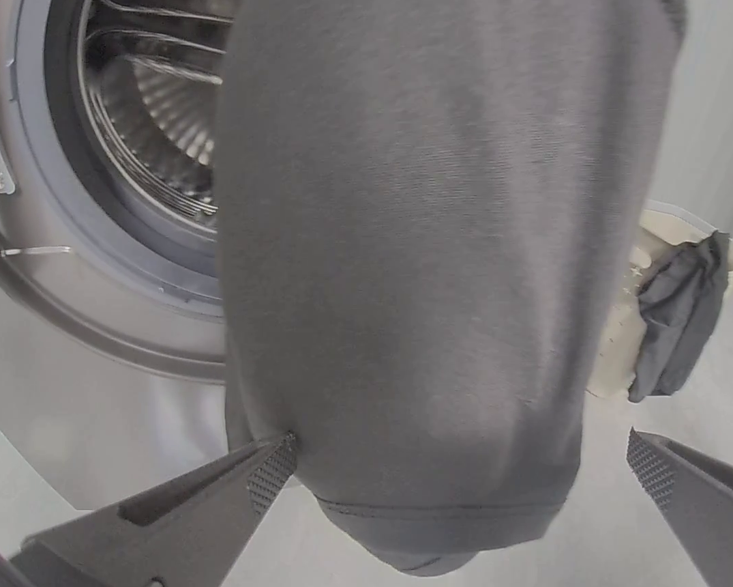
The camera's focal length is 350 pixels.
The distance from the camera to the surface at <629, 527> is 15.5 inches.
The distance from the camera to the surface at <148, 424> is 11.6 inches.
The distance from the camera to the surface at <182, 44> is 13.9 inches.
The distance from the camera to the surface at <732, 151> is 38.0 inches.
